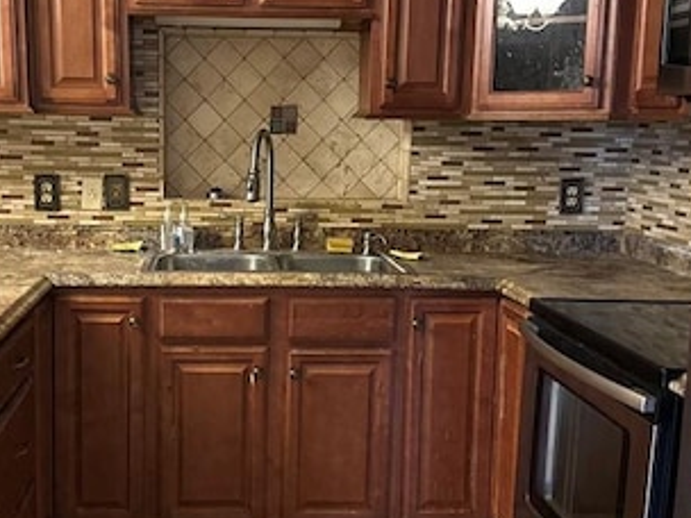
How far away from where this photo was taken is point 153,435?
2779mm

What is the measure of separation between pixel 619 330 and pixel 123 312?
1392 mm

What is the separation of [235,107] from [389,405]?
117 cm

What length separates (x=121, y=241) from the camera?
319cm

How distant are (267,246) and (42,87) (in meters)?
0.90

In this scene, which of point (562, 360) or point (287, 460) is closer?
point (562, 360)

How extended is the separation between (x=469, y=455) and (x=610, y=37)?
131cm

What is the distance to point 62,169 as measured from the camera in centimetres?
316

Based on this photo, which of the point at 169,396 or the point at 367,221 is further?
the point at 367,221

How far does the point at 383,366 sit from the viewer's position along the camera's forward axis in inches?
112

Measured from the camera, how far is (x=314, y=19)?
300cm

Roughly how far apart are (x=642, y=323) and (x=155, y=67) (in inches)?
71.9

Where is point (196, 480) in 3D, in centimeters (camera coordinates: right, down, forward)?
(-46, 68, 281)

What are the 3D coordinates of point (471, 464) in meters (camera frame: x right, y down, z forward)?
(0.38, 0.63, 2.92)

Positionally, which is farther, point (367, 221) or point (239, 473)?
point (367, 221)

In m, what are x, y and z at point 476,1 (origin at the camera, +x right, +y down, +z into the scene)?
(0.40, -0.79, 2.98)

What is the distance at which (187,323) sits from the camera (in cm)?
274

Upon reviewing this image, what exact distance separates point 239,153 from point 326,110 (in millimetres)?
337

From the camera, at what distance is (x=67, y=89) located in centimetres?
286

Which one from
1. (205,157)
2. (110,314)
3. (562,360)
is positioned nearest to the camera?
(562,360)

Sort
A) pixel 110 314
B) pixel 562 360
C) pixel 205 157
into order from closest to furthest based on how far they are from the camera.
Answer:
1. pixel 562 360
2. pixel 110 314
3. pixel 205 157

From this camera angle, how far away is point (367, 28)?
10.3 feet

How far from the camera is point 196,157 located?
326 cm
